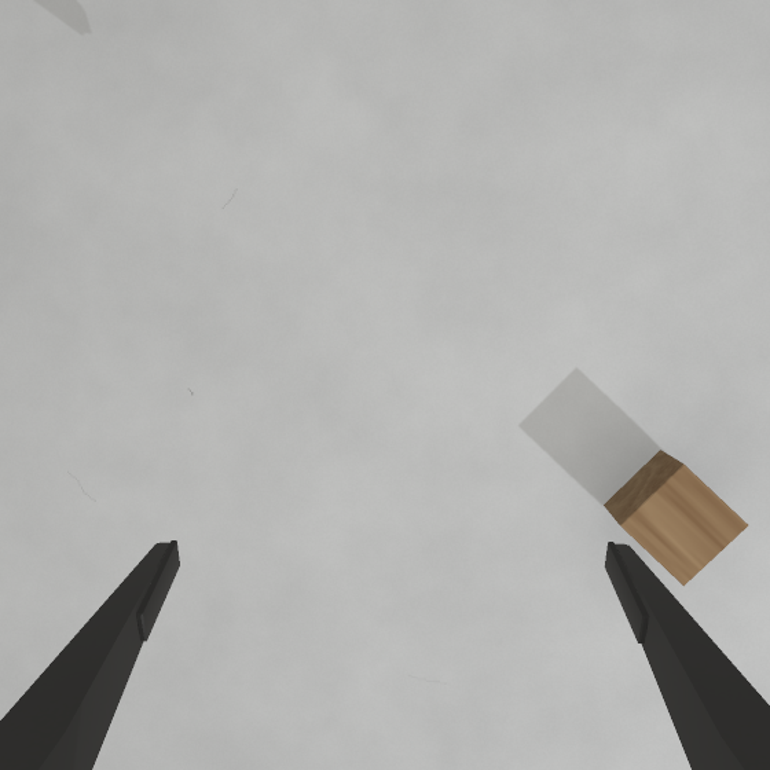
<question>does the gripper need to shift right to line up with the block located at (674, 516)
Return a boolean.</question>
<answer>True</answer>
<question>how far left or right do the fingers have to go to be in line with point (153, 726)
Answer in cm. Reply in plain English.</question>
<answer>The sideways correction needed to align the end effector with point (153, 726) is 10 centimetres left.</answer>
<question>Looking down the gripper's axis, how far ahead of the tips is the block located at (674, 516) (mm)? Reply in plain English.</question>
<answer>Counting only the direction the gripper points, the block located at (674, 516) is ahead of the jaw tips by 89 millimetres.</answer>
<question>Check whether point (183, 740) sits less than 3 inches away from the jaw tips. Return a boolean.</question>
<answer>False</answer>
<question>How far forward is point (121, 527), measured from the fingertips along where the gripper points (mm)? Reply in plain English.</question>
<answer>Along the tool axis, point (121, 527) sits beyond the tool tip by 130 millimetres.</answer>
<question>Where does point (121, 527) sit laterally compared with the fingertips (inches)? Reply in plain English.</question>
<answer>The off-center distance of point (121, 527) from the gripper centerline is 4 inches left.</answer>
